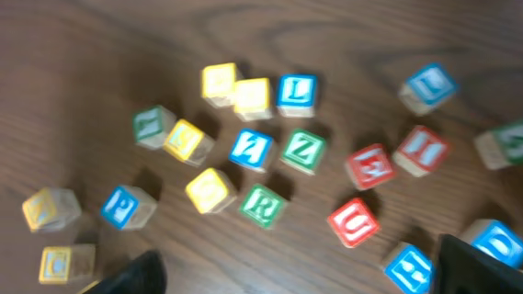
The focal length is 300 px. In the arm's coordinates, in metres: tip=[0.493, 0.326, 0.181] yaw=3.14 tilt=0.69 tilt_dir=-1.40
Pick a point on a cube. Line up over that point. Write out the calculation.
Cube: pixel (51, 209)
Spot straight below the gripper: (320, 248)
Offset right in the picture ≈ -0.255 m
Offset up in the picture ≈ 0.034 m
Picture right, in the arm's axes = (cos(yaw), sin(yaw)) = (cos(3.14), sin(3.14)) = (-1.000, 0.002)
Picture up, in the arm's axes = (-sin(yaw), cos(yaw)) = (-0.002, -1.000)
Move = offset right × picture right + offset up × picture up = -0.255 × (-1.000, 0.002) + 0.034 × (-0.002, -1.000) = (0.255, -0.035) m
New position = tip + move = (0.493, 0.326) + (0.255, -0.035) = (0.748, 0.291) m
Distance to move = √(0.255² + (-0.035)²) = 0.257 m
Lined up to begin with (within 0.02 m)? 0.257 ≥ 0.02, so no
